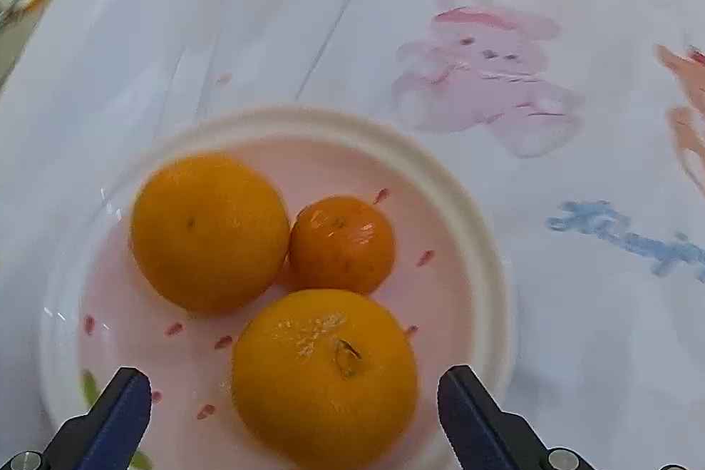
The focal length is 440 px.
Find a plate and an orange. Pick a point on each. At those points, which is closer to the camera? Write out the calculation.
Plate: at (462, 210), depth ≈ 17.2 cm
Orange: at (324, 380), depth ≈ 12.2 cm
Depths: 12.2 < 17.2
Closer to the camera: orange
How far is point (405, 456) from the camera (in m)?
0.140
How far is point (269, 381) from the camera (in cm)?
12.9
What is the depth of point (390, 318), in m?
0.134
